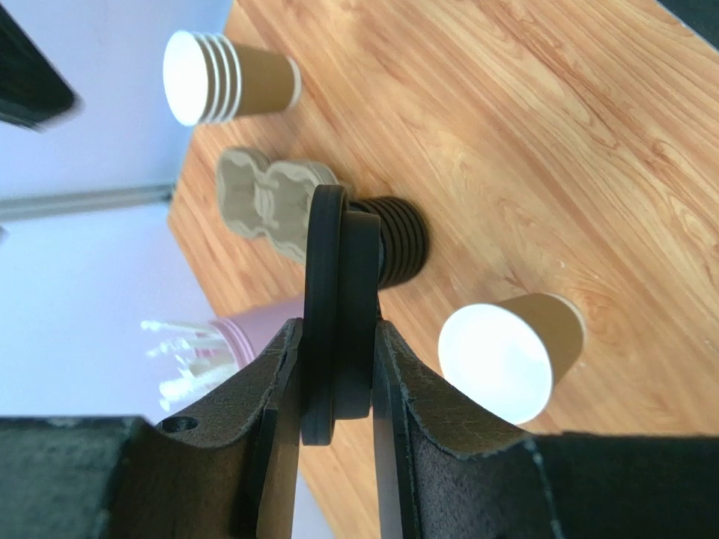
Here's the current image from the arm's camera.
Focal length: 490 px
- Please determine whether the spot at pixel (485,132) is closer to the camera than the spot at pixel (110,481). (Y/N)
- N
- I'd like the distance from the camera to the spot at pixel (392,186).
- Its depth is about 498 mm.
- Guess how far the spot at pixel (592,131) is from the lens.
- The depth is 355 mm.
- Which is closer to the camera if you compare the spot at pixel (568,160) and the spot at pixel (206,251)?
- The spot at pixel (568,160).
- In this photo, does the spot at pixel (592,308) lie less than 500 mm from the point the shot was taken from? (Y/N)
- Y
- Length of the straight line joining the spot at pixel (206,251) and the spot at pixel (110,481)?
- The distance is about 828 mm.
